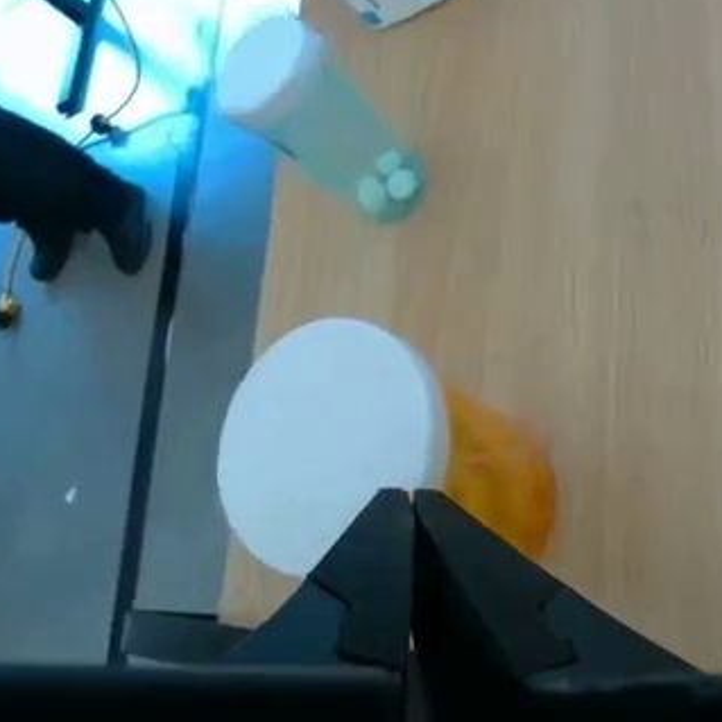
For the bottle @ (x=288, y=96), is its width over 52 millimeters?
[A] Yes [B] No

B

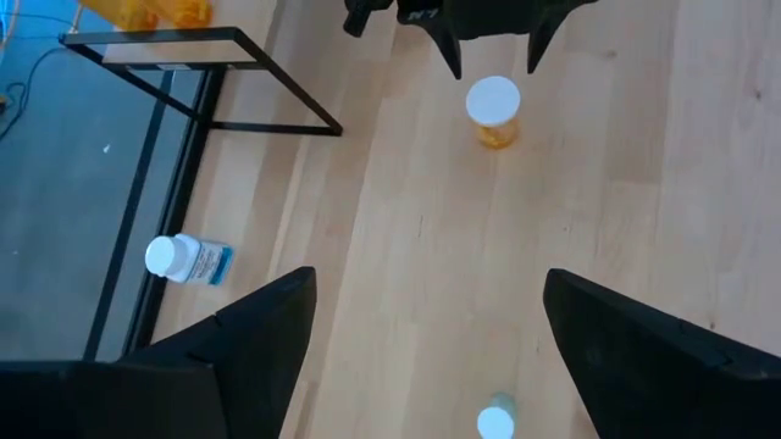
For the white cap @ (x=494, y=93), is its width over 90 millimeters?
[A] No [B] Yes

A

